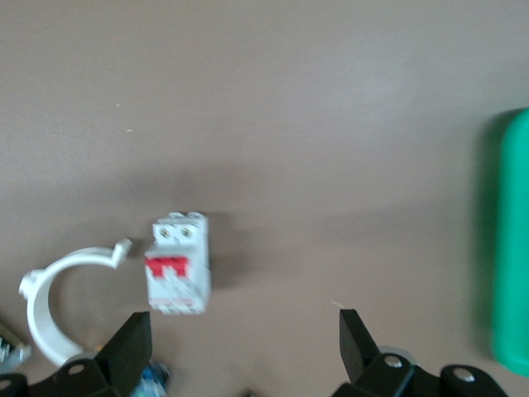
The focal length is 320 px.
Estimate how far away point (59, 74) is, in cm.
27.7
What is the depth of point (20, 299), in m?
0.315
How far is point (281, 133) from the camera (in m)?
0.292
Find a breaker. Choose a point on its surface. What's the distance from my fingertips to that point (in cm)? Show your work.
Where the fingertips would meet: pixel (245, 316), depth: about 16.4 cm
Breaker: pixel (178, 265), depth: about 24.3 cm
Forward = object depth - fingertip depth = 24.3 - 16.4 = 7.9 cm
Right of the fingertips: about -5.6 cm
Down from the fingertips: about -1.0 cm
Straight-line distance = sqrt(forward^2 + right^2 + down^2) = sqrt(7.9^2 + (-5.6)^2 + (-1.0)^2) = 9.7 cm
